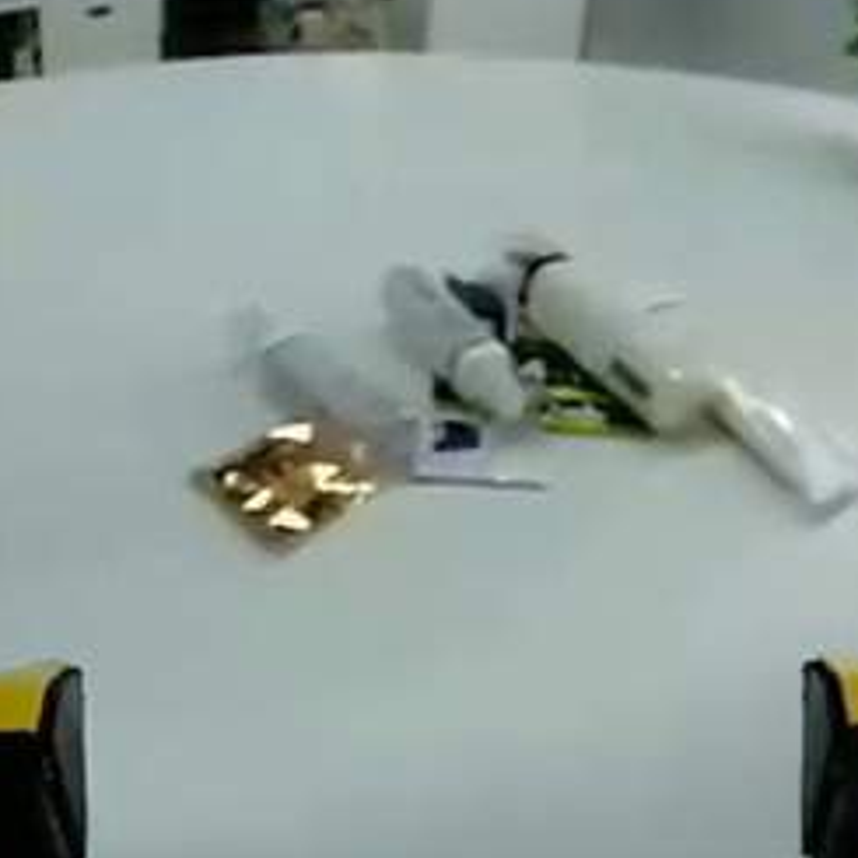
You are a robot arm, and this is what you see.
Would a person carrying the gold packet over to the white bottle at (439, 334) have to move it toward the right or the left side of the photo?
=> Right.
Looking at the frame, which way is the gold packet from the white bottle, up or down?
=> Down.
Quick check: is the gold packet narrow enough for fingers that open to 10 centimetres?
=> Yes.
